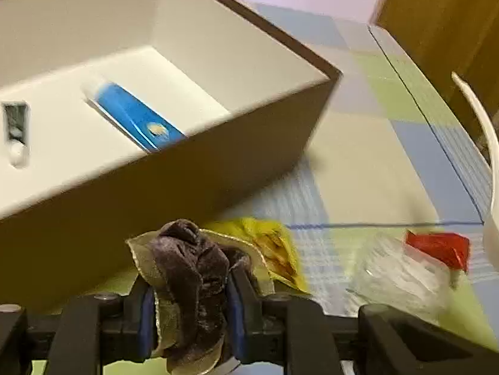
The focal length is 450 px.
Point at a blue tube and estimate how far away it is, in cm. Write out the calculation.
Location: (139, 113)
Opposite edges: (125, 134), (148, 105)
Apparent size = √((148 − 125)² + (134 − 105)²) = 37 px
Actual size ≈ 3.5 cm
Distance from the camera = focal length × actual size / apparent size = 450 × 3.5 / 37 = 42.6 cm
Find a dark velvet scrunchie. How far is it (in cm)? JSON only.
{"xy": [193, 273], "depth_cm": 12.7}
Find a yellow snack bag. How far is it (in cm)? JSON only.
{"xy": [274, 245], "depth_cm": 34.8}
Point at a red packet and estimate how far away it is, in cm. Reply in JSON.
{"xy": [438, 248], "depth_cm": 35.9}
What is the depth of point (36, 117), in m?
0.407
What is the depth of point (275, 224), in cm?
37.2
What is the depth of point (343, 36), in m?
0.689
